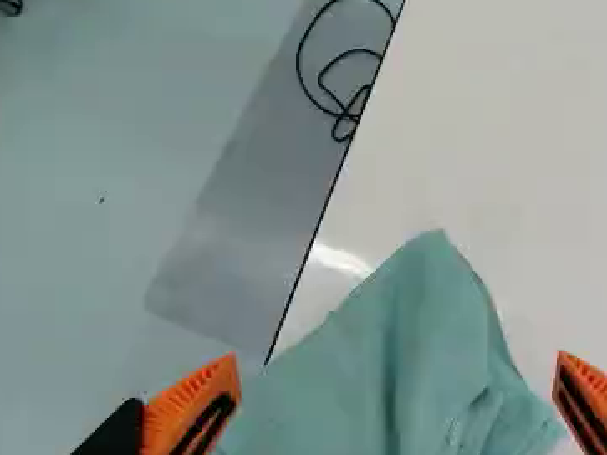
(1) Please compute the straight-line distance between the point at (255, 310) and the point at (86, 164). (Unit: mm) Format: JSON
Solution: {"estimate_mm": 707}
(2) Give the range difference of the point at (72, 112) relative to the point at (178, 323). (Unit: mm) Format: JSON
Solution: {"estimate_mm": 313}
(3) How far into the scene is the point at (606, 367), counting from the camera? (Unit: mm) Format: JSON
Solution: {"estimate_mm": 243}
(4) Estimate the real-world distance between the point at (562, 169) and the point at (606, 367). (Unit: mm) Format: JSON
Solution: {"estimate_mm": 161}
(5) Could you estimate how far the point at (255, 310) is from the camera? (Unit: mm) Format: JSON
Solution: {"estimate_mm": 1142}
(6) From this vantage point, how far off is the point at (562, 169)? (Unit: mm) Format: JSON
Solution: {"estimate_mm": 301}
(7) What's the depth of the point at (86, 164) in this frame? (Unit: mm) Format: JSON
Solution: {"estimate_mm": 1408}
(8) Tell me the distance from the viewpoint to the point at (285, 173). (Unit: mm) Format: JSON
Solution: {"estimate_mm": 1258}
